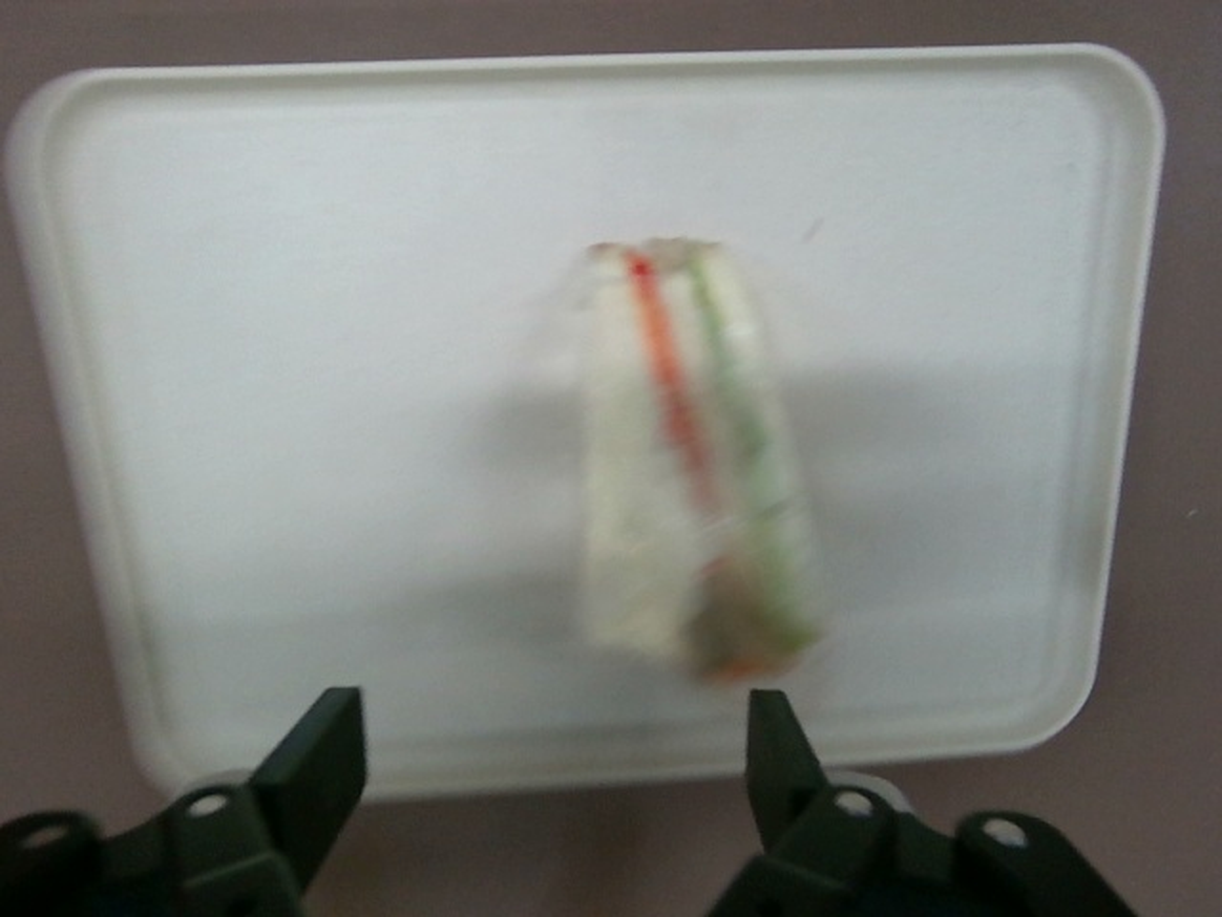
(1) Need the sandwich @ (697, 470)'s length. [millimeters] Number only.
Solution: 167
(2) how wide the sandwich @ (697, 470) is? [millimeters] Number only.
Solution: 80
(3) The cream tray @ (287, 381) is how far from the camera? [millimeters] Number only.
Solution: 263
